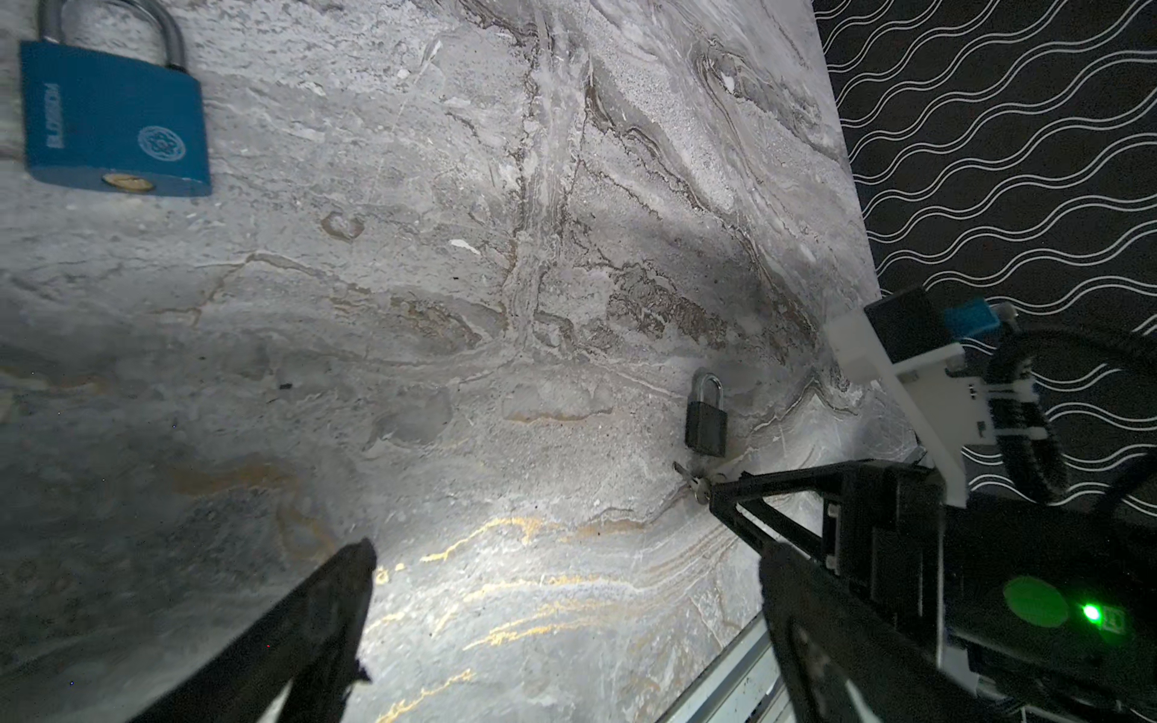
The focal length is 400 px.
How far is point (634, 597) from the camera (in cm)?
21.7
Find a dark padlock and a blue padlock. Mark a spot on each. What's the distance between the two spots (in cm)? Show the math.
Dark padlock: pixel (705, 435), depth ~ 25.9 cm
Blue padlock: pixel (114, 114), depth ~ 11.6 cm
Difference in the image plane ~ 24.9 cm
Depth difference = 25.9 - 11.6 = 14.3 cm
Straight-line distance = sqrt(difference in the image plane**2 + depth difference**2) = sqrt(24.9**2 + 14.3**2) = 28.7 cm
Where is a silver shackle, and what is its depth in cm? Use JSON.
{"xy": [175, 53], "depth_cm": 13.6}
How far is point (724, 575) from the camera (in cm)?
26.2
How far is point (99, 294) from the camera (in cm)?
11.9
